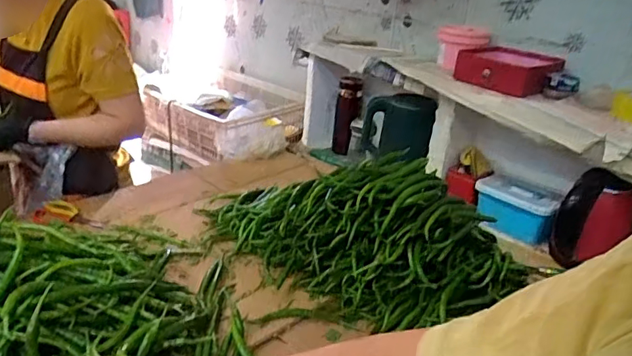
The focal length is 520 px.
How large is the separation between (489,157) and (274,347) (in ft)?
2.300

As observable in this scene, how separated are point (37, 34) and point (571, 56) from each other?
1.145 metres

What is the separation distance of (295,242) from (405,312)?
253 millimetres

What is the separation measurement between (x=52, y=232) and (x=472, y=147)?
2.933 ft

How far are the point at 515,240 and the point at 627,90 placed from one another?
0.382 metres

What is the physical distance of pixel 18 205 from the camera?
1183 mm

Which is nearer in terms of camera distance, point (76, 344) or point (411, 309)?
point (76, 344)

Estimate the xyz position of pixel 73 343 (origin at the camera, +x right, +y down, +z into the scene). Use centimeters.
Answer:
(-32.4, 22.1, 69.2)

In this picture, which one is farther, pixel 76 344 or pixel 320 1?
pixel 320 1

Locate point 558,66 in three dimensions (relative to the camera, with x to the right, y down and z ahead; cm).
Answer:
(51.6, -23.9, 110.5)

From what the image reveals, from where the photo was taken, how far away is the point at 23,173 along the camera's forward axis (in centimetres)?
122.5

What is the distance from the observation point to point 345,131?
5.195 feet

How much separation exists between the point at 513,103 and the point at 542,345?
81.1 centimetres

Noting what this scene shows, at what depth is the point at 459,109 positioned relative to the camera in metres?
1.161

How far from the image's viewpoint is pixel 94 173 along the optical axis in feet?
4.137

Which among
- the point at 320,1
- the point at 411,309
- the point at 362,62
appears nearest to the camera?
the point at 411,309

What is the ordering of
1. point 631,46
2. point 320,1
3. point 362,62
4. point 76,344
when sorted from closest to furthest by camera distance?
point 76,344 < point 631,46 < point 362,62 < point 320,1

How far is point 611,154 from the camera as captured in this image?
940 millimetres

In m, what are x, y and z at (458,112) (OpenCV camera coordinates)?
(0.323, -0.148, 1.170)

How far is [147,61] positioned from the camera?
2781 millimetres

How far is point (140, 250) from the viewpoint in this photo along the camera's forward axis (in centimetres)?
103.0

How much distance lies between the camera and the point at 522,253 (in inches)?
45.67
